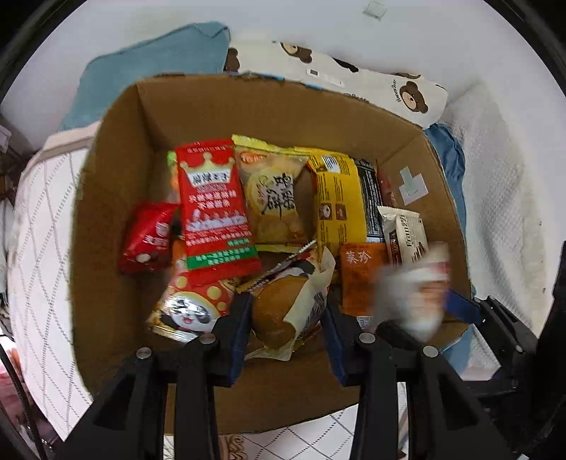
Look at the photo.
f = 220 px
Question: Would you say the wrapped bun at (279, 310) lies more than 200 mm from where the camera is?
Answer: No.

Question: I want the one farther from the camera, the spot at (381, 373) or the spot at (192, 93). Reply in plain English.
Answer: Measured from the camera, the farther of the spot at (381, 373) and the spot at (192, 93) is the spot at (192, 93).

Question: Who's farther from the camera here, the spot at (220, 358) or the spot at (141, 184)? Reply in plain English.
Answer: Checking the spot at (220, 358) against the spot at (141, 184), the farther from the camera turns out to be the spot at (141, 184).

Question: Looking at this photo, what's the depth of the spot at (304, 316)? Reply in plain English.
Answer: The spot at (304, 316) appears at a camera distance of 98 mm.

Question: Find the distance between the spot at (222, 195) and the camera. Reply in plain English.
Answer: The distance from the camera to the spot at (222, 195) is 172 mm.

